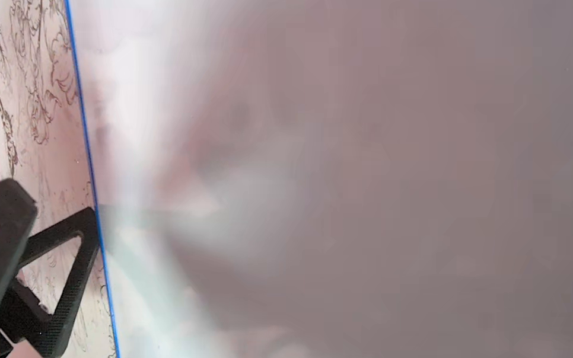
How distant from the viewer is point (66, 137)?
0.227 metres

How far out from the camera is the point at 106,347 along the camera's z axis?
0.252 metres

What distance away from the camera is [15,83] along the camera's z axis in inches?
11.60

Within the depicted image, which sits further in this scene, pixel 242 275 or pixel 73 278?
pixel 73 278

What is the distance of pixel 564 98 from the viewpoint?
0.229 ft

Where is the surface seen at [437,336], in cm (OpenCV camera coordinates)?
(2.8, 2.9, 9.0)

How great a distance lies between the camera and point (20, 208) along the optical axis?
0.116m

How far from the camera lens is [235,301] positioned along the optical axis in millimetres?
135

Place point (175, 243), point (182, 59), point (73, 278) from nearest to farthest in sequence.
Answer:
point (182, 59) → point (175, 243) → point (73, 278)

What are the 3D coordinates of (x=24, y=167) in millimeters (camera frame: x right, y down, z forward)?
(-244, -11, 327)

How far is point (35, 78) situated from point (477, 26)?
27.0 centimetres

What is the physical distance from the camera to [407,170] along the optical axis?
0.087 m

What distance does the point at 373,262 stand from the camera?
0.316ft

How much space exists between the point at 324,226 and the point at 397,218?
19 millimetres

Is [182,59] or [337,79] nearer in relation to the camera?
[337,79]

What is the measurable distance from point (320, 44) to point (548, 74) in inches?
1.58

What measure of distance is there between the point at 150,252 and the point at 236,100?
0.091 metres

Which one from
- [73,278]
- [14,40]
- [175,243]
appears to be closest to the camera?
[175,243]

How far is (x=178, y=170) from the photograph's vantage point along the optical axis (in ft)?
0.469

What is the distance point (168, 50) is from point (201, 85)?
0.79 inches

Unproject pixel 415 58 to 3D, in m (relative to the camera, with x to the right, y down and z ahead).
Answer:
(0.022, -0.020, 0.082)
